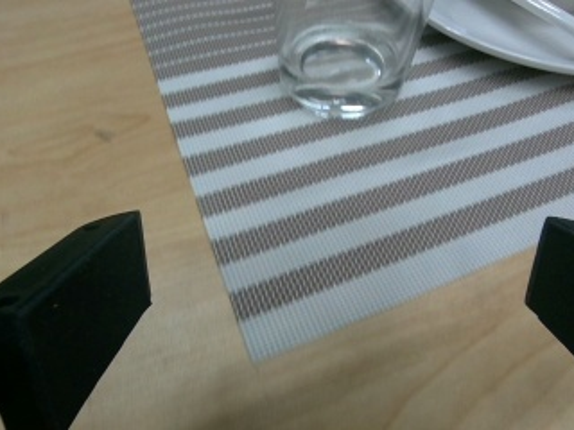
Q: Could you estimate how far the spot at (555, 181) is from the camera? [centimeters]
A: 16.9 centimeters.
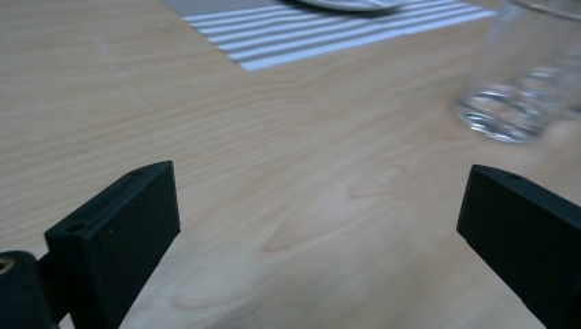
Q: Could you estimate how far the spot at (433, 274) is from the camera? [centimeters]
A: 13.5 centimeters.
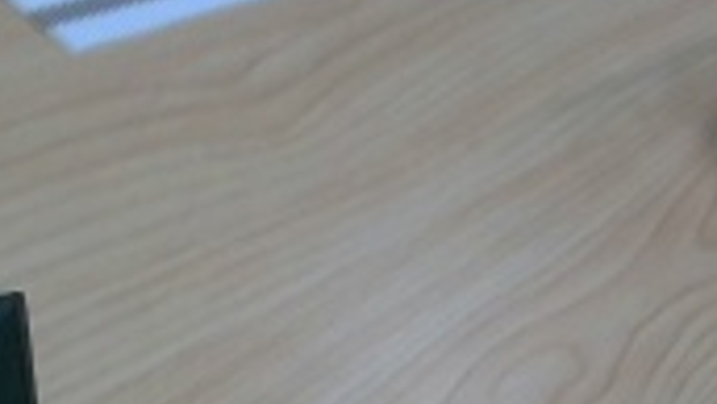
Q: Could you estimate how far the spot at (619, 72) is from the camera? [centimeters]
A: 27.5 centimeters.
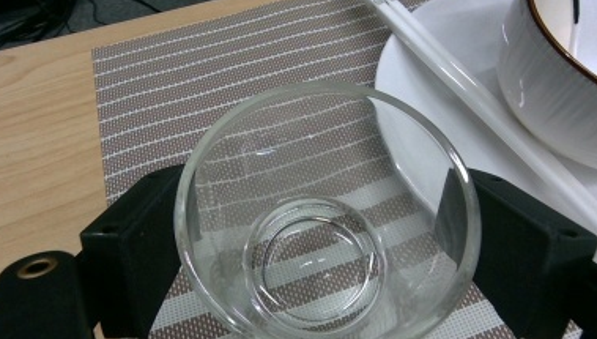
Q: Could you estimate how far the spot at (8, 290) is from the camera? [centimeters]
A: 5.6 centimeters.
